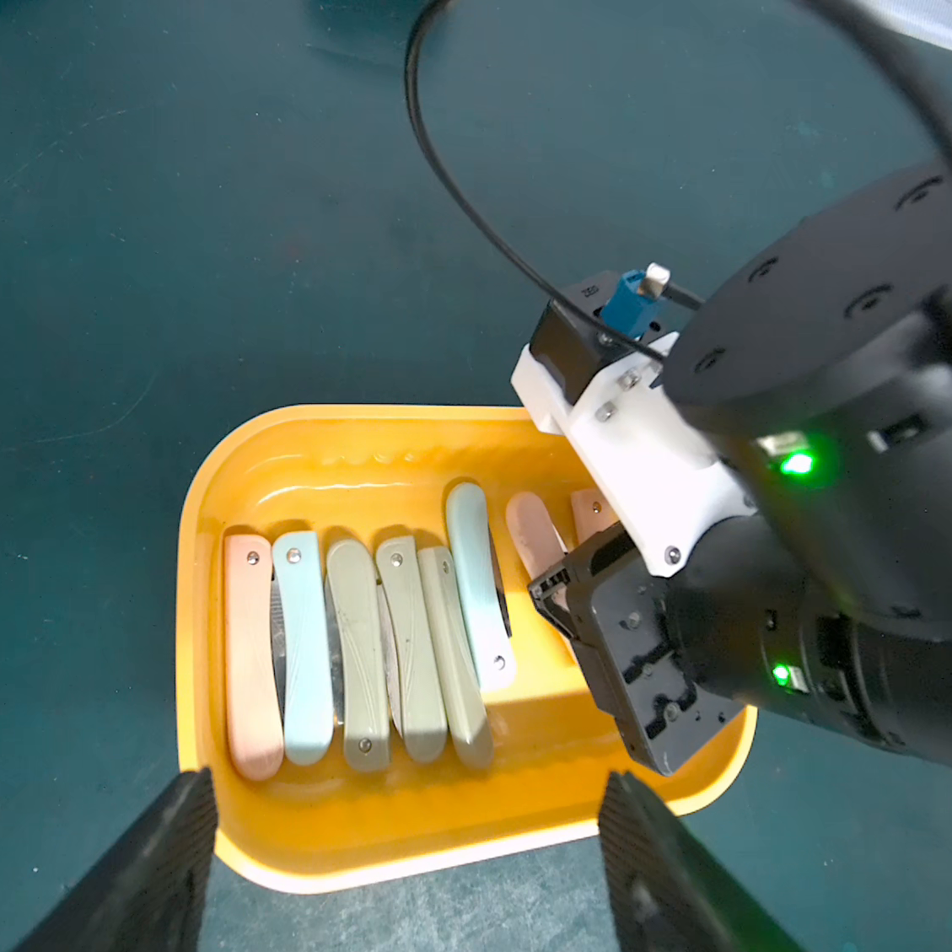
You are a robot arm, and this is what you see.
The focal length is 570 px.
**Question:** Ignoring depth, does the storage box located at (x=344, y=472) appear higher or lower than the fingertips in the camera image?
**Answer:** higher

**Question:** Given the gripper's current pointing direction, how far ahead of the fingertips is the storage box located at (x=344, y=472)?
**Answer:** about 186 mm

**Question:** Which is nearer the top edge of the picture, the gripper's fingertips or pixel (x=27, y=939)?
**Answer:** the gripper's fingertips

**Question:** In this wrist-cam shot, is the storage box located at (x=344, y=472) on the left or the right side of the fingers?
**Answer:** left

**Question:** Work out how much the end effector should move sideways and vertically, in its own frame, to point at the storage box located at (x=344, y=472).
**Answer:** 33 mm left, then 27 mm down

